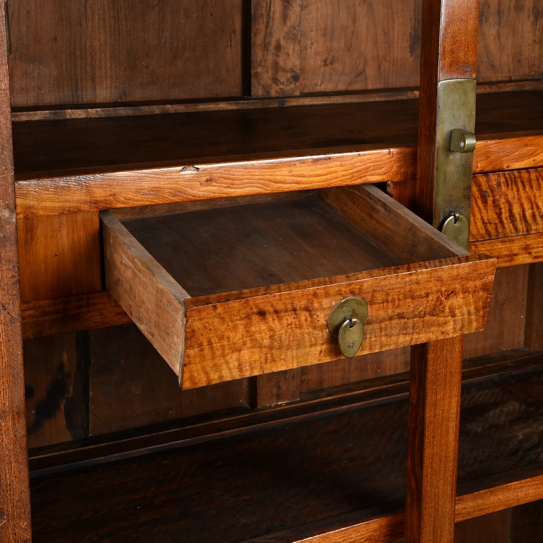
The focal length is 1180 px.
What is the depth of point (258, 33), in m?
1.644
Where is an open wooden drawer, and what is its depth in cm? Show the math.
Position in the image: (285, 280)
Edges: (106, 283), (492, 277)
Size in pixels = √((492 - 106)² + (283 - 277)²) = 386 px
True size ≈ 39.2 cm
Distance = focal length × true size / size in pixels = 1180 × 39.2 / 386 = 119.8 cm
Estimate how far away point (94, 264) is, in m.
1.289
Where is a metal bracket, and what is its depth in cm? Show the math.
Position in the image: (455, 159)
Edges: (455, 240), (457, 79)
Size in pixels = √((457 - 455)² + (240 - 79)²) = 161 px
True size ≈ 18.4 cm
Distance = focal length × true size / size in pixels = 1180 × 18.4 / 161 = 134.9 cm
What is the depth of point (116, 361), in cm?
171.4
